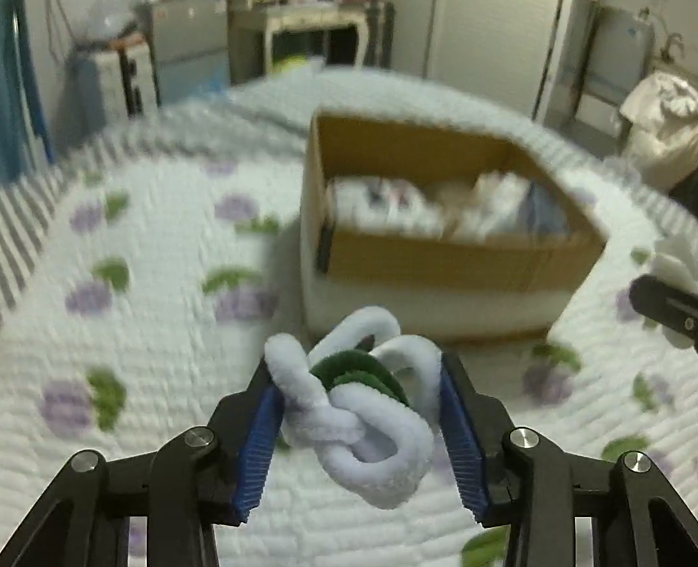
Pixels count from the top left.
Which one is farther, camera-wise: the surface at column 163, row 186 or the surface at column 110, row 311?
1. the surface at column 110, row 311 2. the surface at column 163, row 186

2

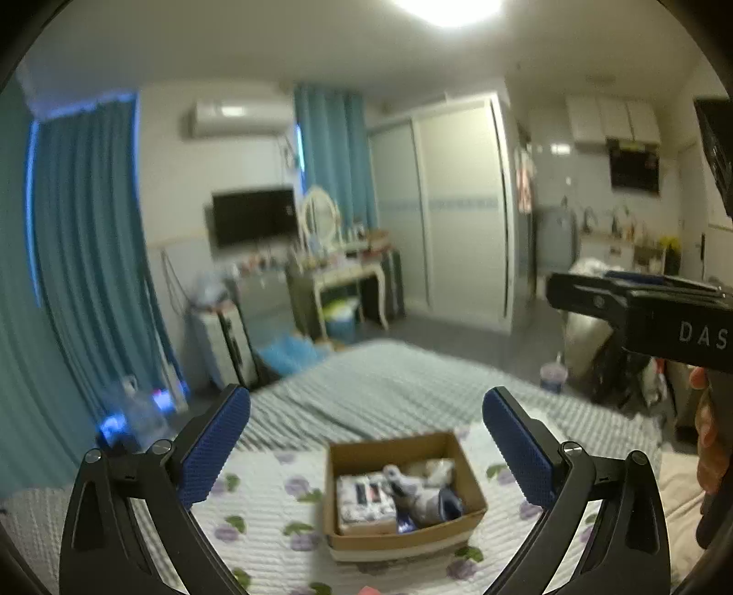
Which one is farther, camera-wise: the surface at column 187, row 105 or the surface at column 439, row 80?
1. the surface at column 187, row 105 2. the surface at column 439, row 80

2

